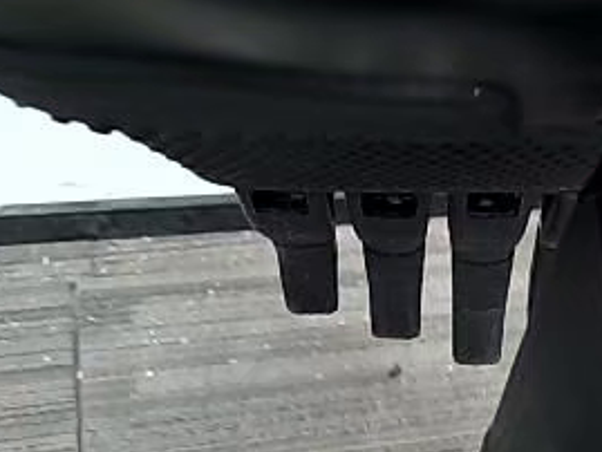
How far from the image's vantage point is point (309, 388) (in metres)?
0.585

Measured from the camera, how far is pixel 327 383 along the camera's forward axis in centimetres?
58.6

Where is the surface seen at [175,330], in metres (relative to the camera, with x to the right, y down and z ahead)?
(-0.105, 0.091, 0.610)

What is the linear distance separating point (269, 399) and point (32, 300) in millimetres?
213

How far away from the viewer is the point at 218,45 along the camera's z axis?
0.187ft

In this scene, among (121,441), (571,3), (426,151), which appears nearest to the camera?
(571,3)

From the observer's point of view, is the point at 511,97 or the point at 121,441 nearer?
the point at 511,97

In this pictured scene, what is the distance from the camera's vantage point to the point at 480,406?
571 mm

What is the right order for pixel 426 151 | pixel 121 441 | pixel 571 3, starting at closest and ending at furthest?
pixel 571 3, pixel 426 151, pixel 121 441

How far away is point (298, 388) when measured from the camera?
0.586 m

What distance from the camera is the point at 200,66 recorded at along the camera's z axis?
0.058 metres

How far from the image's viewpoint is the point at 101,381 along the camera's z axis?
59.8 centimetres

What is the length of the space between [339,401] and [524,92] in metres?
0.549

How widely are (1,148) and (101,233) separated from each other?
0.100 metres

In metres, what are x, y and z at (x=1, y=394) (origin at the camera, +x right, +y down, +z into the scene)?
(-0.236, 0.139, 0.598)

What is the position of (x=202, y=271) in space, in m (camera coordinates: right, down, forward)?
(-0.084, 0.042, 0.628)

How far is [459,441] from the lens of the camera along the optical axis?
56.1cm

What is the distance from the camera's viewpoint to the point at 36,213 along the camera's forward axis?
0.634 meters

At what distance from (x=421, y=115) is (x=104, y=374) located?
582 millimetres

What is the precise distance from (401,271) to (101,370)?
1.628 feet

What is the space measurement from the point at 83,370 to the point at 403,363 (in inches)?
10.43

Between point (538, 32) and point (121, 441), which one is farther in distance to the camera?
point (121, 441)
